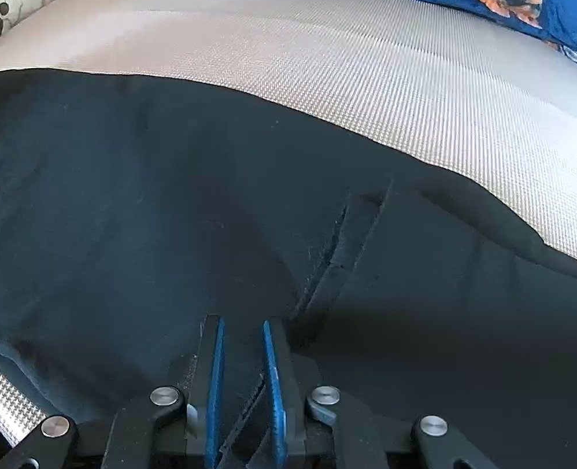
How far is pixel <93, 439> from where the picture was taken? [inches] Leave out the unit.
Answer:
2.4
Is distance camera to pixel <114, 187> smaller than 4.4 in?
Answer:
Nope.
From the camera's point of view, is pixel <67, 119> more than 10 in away?
Answer:
Nope.
Determine the distance from pixel <102, 377> to pixel <67, 119>. [inches] Leave out the unit.
Answer:
5.8
